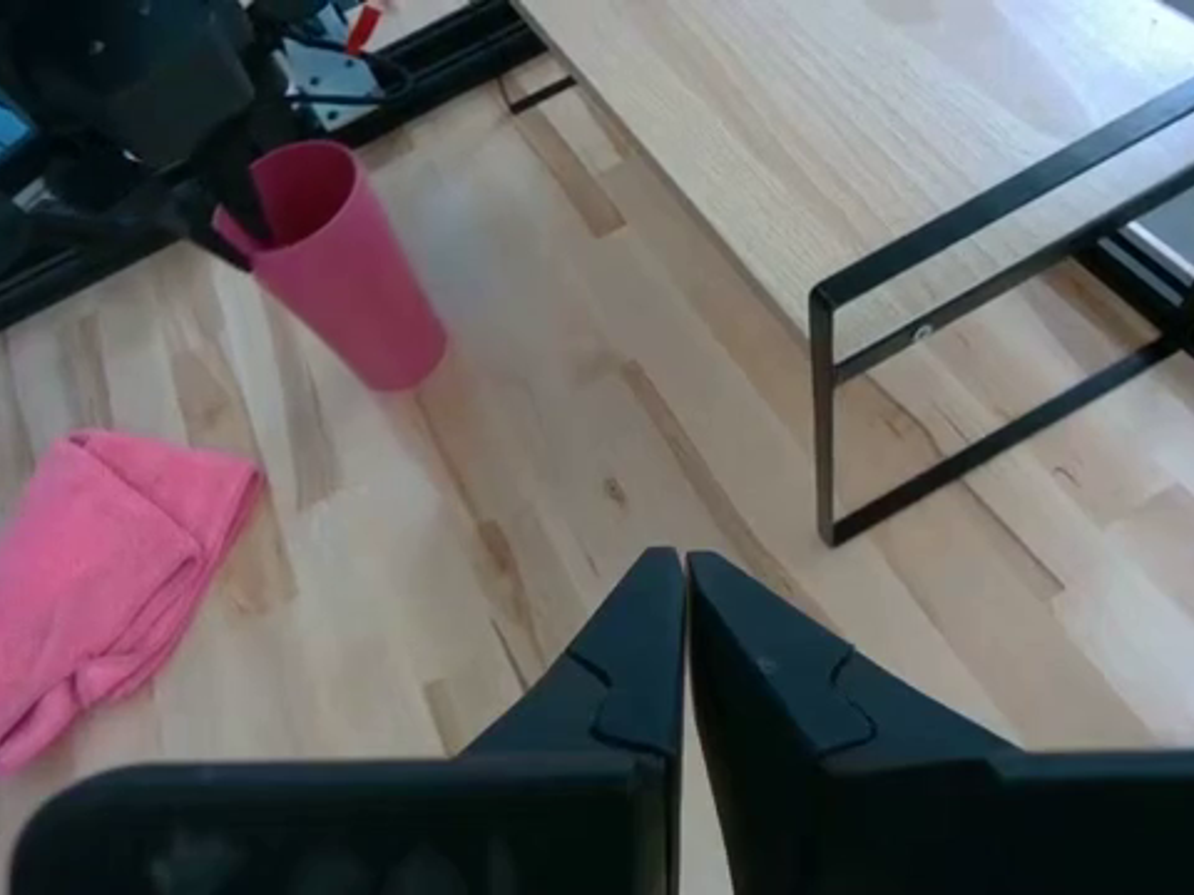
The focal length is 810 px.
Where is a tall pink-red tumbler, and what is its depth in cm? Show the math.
Position in the image: (356, 277)
Opposite edges: (291, 309), (392, 228)
Span in the image = √((392 − 291)² + (309 − 228)²) = 129 px
Physical span ≈ 6.5 cm
Distance = focal length × physical span ÷ span in the image = 810 × 6.5 ÷ 129 = 40.8 cm
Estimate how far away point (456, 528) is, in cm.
43.3
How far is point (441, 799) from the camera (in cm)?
3.4
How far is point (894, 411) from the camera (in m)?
0.415
